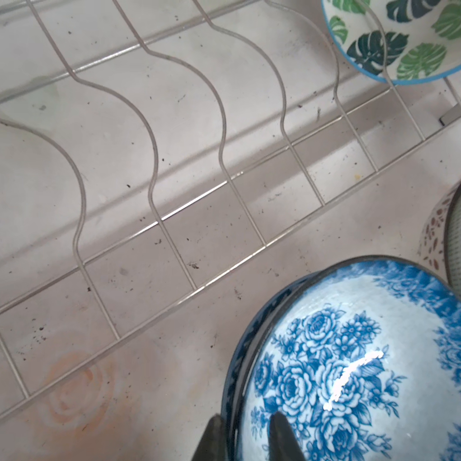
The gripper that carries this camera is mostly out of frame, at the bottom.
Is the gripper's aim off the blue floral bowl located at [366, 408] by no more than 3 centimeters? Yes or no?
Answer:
No
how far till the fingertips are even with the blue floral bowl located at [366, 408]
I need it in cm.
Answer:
2.9
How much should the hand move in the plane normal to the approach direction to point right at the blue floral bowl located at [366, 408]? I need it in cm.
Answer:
right by 5.2, then down by 2.5
